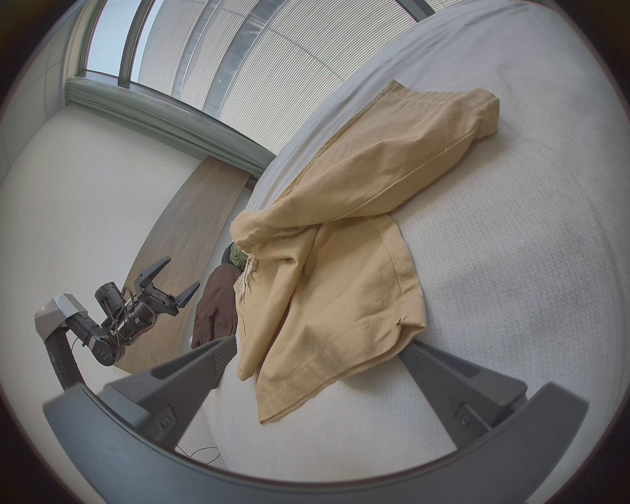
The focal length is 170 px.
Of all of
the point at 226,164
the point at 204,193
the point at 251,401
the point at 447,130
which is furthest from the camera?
the point at 226,164

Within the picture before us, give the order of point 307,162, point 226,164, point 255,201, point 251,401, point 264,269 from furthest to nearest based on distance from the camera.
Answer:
1. point 226,164
2. point 255,201
3. point 307,162
4. point 264,269
5. point 251,401

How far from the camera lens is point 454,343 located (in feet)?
0.204

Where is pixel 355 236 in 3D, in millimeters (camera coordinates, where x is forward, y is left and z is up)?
(145, -36, 13)

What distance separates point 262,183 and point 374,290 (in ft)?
3.368

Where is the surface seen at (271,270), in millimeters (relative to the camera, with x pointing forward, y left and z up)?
(267, 68, -29)

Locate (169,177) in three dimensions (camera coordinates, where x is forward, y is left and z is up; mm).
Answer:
(940, 1045, 540)

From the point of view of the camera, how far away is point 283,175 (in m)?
0.507

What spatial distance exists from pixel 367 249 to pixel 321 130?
42.8 centimetres

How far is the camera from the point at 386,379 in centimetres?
8.1

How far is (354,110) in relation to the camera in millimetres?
277

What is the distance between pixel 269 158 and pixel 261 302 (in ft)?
3.987

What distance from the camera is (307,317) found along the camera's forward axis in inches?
5.87

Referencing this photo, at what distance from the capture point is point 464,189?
8.2 cm

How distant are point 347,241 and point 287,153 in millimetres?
725

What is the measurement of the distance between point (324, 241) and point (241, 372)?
0.190m

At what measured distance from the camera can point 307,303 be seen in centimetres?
16.1

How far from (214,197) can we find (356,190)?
121.7cm

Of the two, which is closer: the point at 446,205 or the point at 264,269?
the point at 446,205

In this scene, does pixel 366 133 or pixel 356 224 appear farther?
pixel 366 133

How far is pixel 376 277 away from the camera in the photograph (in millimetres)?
105

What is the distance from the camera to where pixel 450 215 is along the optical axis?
0.285 feet

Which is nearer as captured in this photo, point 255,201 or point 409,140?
point 409,140
